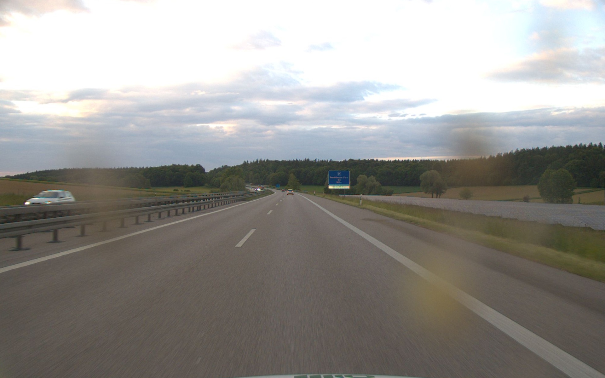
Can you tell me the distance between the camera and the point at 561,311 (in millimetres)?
6446

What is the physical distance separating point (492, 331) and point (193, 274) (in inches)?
213

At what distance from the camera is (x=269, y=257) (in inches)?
445

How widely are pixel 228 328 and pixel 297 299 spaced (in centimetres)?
148

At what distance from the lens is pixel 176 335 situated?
5.29 m

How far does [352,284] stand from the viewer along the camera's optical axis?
8200mm

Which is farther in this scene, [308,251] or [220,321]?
[308,251]

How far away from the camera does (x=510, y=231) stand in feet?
58.0

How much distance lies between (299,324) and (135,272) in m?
4.52

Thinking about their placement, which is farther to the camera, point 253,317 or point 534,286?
point 534,286

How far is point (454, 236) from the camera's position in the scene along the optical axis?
16439 millimetres

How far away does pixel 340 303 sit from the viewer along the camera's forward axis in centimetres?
681

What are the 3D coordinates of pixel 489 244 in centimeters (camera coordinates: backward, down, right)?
(-1396, 154, 501)

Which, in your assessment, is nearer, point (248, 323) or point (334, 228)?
point (248, 323)

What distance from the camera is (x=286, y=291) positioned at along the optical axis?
7589mm

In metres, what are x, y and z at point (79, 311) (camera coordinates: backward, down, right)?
(-6.36, 1.50, -2.85)

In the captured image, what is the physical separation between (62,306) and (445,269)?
21.7 feet

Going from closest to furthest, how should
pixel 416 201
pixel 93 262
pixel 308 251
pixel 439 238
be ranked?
pixel 93 262 → pixel 308 251 → pixel 439 238 → pixel 416 201

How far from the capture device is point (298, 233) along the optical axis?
17.3 m

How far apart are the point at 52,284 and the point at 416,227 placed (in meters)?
14.5

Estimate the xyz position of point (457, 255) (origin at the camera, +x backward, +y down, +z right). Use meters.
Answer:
(-11.95, 1.55, 3.51)

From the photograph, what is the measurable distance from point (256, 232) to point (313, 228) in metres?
2.63

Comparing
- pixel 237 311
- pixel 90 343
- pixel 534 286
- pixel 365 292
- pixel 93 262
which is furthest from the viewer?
pixel 93 262
